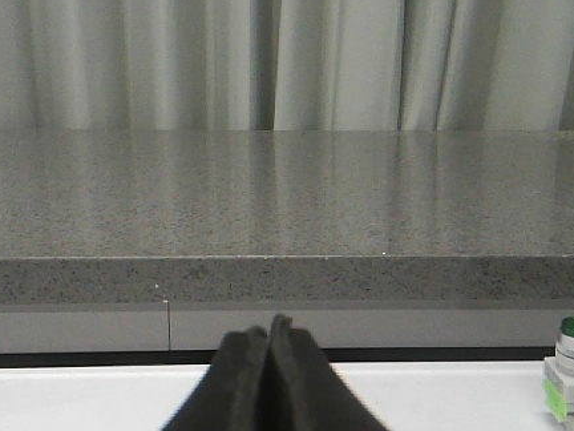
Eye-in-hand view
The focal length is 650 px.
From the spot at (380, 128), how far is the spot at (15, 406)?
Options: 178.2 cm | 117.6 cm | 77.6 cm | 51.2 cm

77.6 cm

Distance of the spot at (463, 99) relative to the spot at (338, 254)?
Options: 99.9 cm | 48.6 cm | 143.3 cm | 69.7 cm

69.7 cm

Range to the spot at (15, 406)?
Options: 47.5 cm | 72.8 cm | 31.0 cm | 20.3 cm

47.5 cm

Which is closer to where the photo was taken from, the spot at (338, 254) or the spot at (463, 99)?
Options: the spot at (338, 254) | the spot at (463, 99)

the spot at (338, 254)

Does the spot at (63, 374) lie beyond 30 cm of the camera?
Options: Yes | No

Yes

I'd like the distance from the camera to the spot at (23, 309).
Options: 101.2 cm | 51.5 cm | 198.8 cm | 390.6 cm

51.5 cm

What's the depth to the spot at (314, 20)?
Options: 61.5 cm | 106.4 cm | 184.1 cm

106.4 cm

